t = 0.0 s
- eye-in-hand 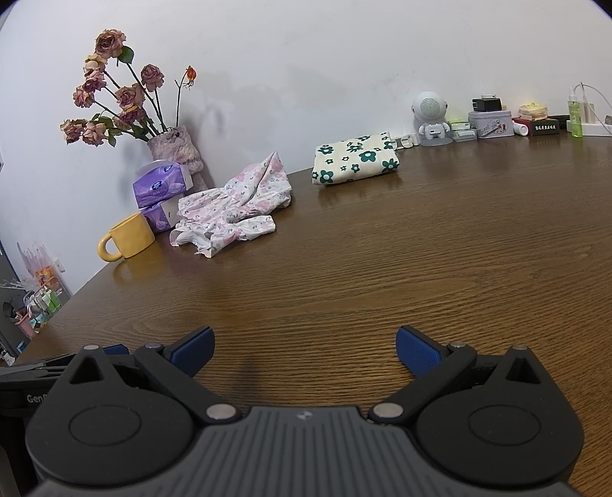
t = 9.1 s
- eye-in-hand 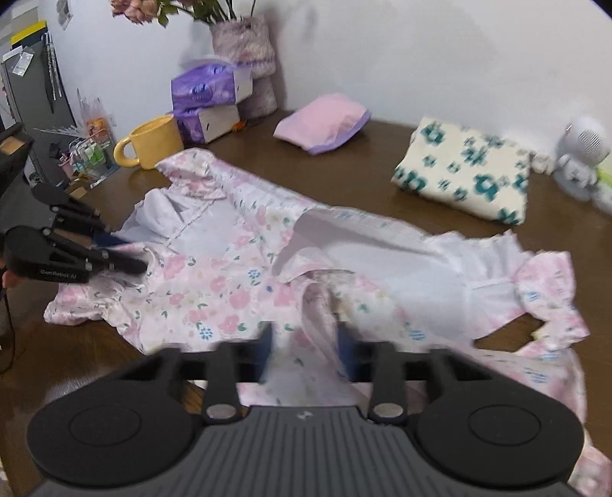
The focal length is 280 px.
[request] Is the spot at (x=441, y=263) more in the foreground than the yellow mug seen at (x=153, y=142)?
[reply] yes
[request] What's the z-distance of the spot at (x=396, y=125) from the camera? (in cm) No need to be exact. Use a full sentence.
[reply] From the lens, the spot at (x=396, y=125) is about 47 cm away.
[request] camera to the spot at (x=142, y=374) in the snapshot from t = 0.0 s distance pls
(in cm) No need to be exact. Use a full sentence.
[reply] The camera sees the spot at (x=142, y=374) in the snapshot from t = 0.0 s at a depth of 7 cm.
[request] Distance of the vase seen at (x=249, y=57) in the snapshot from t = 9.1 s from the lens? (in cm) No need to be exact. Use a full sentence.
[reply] The estimated depth of the vase seen at (x=249, y=57) in the snapshot from t = 9.1 s from the camera is 47 cm.
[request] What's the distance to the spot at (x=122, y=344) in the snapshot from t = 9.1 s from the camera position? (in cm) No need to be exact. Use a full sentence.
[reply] Seen from the camera, the spot at (x=122, y=344) in the snapshot from t = 9.1 s lies at a depth of 20 cm.
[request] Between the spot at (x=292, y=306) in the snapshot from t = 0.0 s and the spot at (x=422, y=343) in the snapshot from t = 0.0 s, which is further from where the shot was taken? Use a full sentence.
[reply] Comparing the spot at (x=422, y=343) in the snapshot from t = 0.0 s with the spot at (x=292, y=306) in the snapshot from t = 0.0 s, the object at greater depth is the spot at (x=292, y=306) in the snapshot from t = 0.0 s.
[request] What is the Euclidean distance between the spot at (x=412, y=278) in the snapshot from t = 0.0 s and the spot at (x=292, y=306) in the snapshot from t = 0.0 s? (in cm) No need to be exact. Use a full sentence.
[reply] The distance separating the spot at (x=412, y=278) in the snapshot from t = 0.0 s and the spot at (x=292, y=306) in the snapshot from t = 0.0 s is roughly 10 cm.
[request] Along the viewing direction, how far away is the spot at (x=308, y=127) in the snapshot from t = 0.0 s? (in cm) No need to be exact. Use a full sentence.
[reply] Relative to the camera, the spot at (x=308, y=127) in the snapshot from t = 0.0 s sits at a depth of 69 cm.
